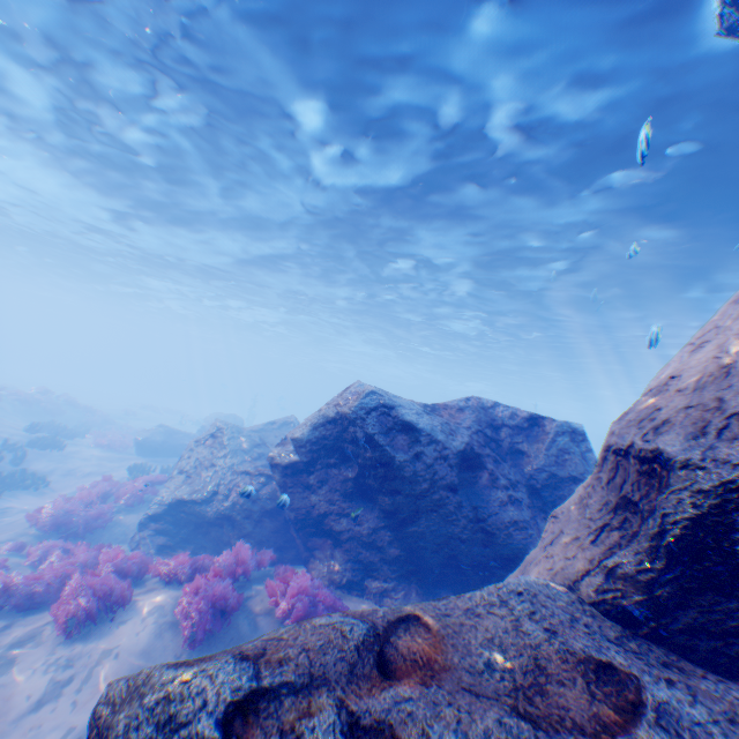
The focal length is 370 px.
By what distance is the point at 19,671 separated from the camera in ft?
16.8

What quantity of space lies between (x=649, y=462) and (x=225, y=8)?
11.4 m

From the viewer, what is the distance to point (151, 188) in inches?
669

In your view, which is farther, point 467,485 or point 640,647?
point 467,485

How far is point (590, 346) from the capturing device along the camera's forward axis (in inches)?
1038

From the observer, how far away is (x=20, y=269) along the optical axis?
43625mm

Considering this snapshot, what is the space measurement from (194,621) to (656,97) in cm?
1364

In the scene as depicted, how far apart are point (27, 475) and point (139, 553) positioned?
36.6ft

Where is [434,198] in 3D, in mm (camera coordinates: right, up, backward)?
(2326, 6113, -13172)

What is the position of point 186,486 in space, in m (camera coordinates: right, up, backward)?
(-5.12, -3.28, -10.34)

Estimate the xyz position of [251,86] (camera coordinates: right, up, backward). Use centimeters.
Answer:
(-321, 768, -1002)

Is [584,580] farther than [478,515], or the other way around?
[478,515]

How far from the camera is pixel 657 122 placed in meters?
8.59

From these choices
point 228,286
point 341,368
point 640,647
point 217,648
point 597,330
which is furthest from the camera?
point 341,368

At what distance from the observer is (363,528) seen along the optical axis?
283 inches

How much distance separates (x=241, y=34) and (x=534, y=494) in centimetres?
1192

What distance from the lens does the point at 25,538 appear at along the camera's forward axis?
1018 cm

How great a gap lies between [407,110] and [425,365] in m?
41.0

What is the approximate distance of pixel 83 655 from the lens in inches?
211

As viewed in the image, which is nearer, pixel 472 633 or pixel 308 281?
pixel 472 633

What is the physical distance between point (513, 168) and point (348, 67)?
17.6 feet

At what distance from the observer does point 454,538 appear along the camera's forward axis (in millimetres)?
6586

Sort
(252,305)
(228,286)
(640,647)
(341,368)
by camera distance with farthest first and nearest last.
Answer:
1. (341,368)
2. (252,305)
3. (228,286)
4. (640,647)
